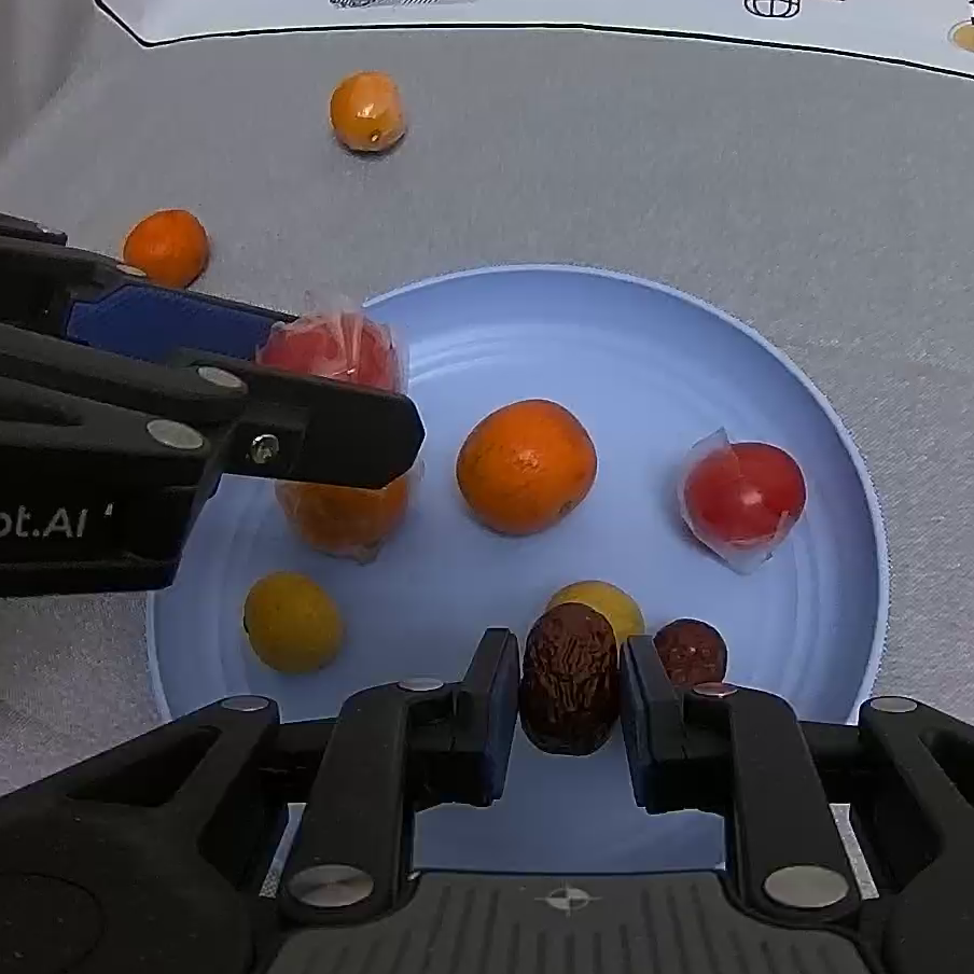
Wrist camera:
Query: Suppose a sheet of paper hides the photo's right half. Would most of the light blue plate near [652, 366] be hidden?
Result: yes
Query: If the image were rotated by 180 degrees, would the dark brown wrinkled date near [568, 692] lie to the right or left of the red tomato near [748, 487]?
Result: right
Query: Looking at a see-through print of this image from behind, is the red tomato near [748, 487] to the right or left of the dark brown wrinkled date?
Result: left
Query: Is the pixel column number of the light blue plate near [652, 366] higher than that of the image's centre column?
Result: yes
